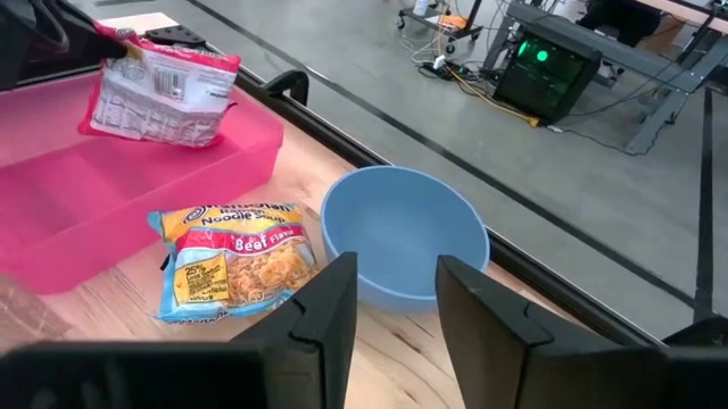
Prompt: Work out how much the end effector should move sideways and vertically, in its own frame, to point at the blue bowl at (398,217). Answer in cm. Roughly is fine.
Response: 2 cm to the right, 9 cm down

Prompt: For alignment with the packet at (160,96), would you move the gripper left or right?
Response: left

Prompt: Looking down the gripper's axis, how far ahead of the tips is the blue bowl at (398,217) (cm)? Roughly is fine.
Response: 27 cm

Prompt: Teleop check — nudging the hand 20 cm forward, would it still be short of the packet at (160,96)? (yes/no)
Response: yes

